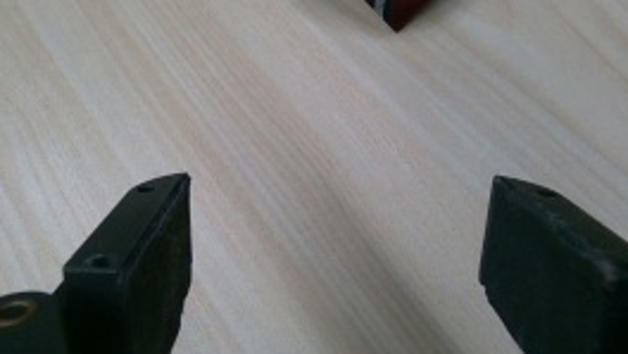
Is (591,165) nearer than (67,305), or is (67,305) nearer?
(67,305)

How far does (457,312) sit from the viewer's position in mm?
151

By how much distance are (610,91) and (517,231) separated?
10.1 cm

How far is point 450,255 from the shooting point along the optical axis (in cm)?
15.5

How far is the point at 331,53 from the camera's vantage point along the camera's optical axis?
17.7 cm

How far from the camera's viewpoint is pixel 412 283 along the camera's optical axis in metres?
0.154

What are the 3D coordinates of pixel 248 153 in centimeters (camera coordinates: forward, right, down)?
(17.1, -2.2, -0.8)

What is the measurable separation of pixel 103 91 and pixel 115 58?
14 mm

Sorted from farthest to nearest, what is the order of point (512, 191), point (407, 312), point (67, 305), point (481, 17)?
point (481, 17), point (407, 312), point (512, 191), point (67, 305)

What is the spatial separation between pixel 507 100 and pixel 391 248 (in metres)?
0.060

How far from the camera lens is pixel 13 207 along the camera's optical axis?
17.5 cm

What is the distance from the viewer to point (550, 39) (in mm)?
170

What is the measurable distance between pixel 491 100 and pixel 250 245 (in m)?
0.089

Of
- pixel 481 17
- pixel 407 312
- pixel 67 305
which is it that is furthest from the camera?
pixel 481 17

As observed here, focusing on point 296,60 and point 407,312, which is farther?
point 296,60

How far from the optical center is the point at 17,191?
0.579ft

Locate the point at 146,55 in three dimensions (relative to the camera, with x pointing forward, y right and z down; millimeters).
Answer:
(185, -61, -44)

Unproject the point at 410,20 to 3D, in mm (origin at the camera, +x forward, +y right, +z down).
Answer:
(177, 33, -54)

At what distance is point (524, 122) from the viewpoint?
16.4 centimetres

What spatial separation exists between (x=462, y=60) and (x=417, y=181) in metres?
0.044

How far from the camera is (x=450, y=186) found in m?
0.161

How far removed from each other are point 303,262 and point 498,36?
97mm

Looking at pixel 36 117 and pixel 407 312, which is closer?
pixel 407 312
